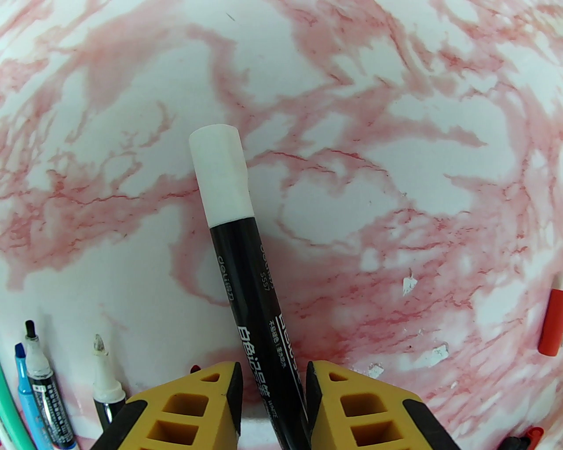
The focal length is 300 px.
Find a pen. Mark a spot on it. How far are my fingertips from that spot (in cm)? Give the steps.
Where the fingertips would meet: pixel (257, 363), depth ≈ 9.2 cm
Pen: pixel (220, 165), depth ≈ 9.2 cm
Ahead = object depth - fingertip depth = 9.2 - 9.2 = 0.0 cm
Right of the fingertips ≈ -1.2 cm
Down from the fingertips ≈ -6.5 cm
Straight-line distance = √(ahead² + right² + down²) = √(0.0² + (-1.2)² + (-6.5)²) = 6.6 cm
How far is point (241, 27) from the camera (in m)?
0.104
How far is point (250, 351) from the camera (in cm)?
8.6
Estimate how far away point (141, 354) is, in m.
0.098
